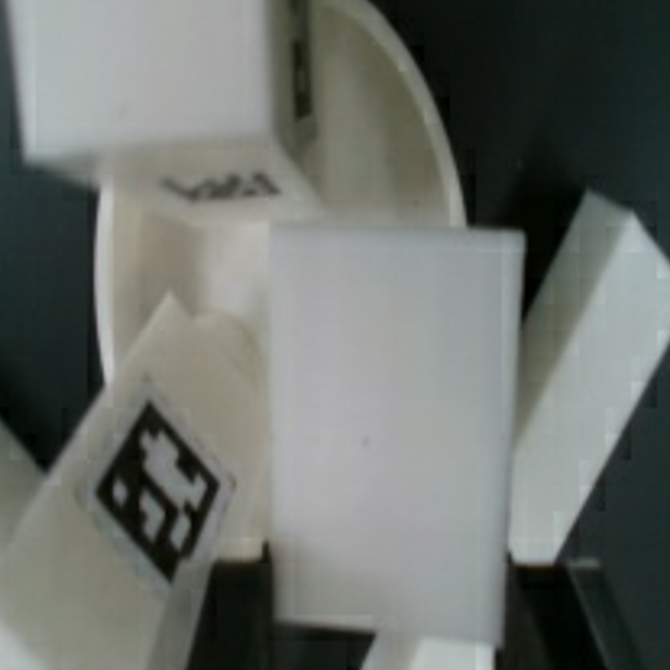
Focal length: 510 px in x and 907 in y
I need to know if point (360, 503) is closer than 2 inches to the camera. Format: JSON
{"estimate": false}
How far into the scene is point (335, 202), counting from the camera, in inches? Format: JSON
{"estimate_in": 6.2}
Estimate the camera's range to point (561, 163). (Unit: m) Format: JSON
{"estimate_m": 0.152}
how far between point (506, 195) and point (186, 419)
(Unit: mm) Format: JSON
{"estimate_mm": 100}
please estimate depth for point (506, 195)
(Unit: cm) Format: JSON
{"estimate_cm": 15.4}
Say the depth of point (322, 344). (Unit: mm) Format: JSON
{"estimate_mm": 81}
